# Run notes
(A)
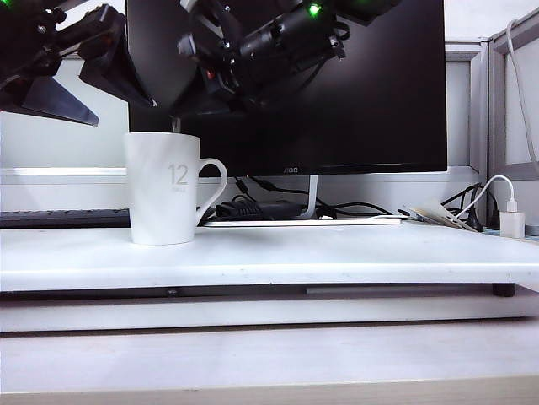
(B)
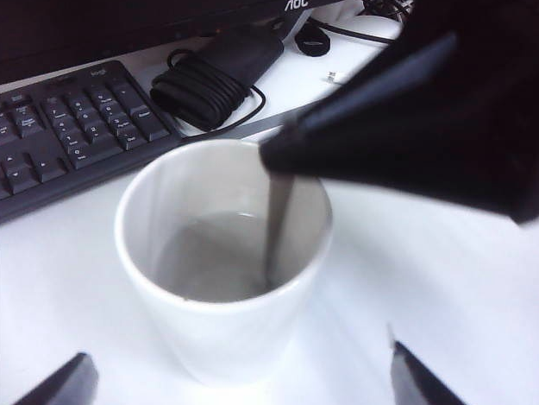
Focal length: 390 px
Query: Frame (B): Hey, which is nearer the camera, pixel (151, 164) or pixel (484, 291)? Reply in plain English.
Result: Should be pixel (151, 164).
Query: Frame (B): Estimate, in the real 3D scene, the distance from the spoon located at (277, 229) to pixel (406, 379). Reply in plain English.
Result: Somewhere around 12.4 cm.
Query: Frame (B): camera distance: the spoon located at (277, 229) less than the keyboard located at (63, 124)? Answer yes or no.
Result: yes
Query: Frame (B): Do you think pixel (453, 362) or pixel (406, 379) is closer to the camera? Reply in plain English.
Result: Pixel (406, 379).
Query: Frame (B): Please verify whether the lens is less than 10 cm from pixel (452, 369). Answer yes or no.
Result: no
